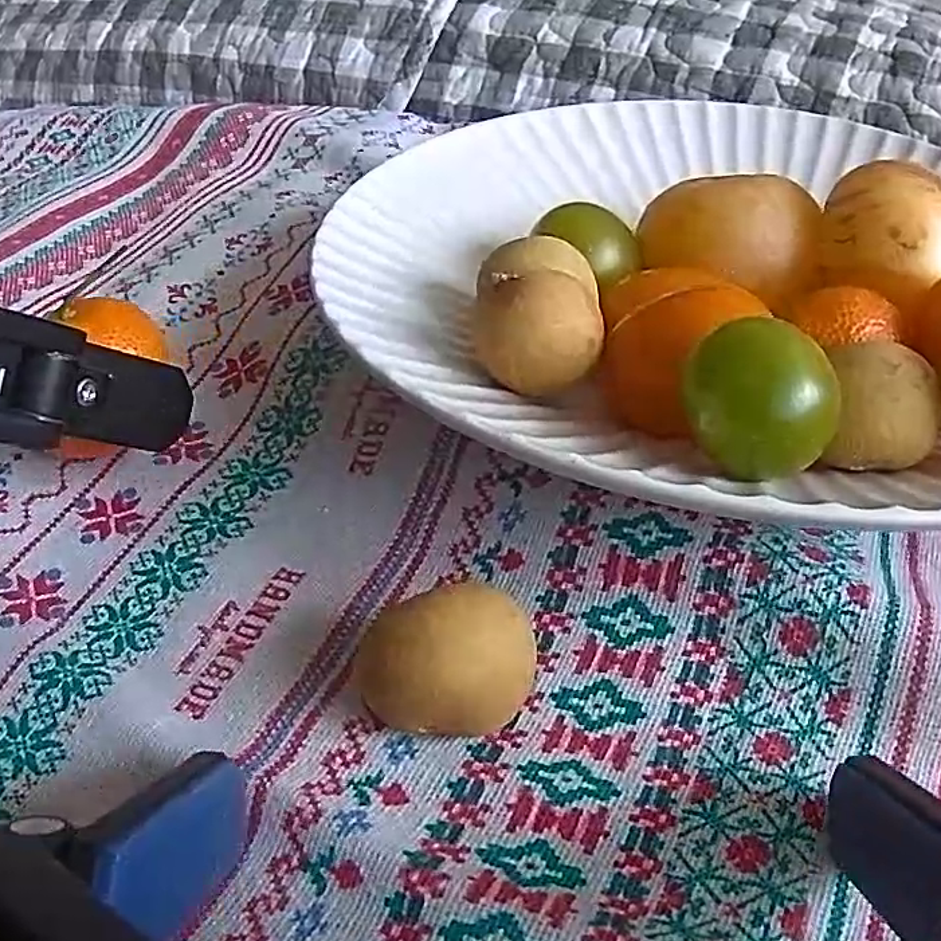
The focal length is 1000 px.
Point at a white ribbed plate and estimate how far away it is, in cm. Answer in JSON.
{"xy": [400, 249], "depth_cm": 23.8}
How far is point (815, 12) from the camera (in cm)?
36.3
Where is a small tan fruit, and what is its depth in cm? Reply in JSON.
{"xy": [446, 661], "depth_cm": 15.7}
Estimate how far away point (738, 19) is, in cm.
35.9
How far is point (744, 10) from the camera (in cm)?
36.2
